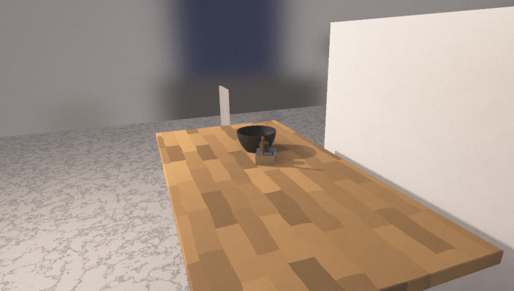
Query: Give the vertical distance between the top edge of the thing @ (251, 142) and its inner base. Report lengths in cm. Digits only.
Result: 6.4
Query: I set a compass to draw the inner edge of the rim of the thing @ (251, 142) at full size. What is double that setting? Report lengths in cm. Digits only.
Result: 13.2
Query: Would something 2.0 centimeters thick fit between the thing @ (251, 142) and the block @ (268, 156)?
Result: No
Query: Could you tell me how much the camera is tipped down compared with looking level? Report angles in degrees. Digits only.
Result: 19
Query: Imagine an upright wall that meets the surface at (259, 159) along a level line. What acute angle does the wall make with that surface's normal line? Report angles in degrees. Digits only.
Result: 90
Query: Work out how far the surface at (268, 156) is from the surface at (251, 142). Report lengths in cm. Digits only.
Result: 10.5
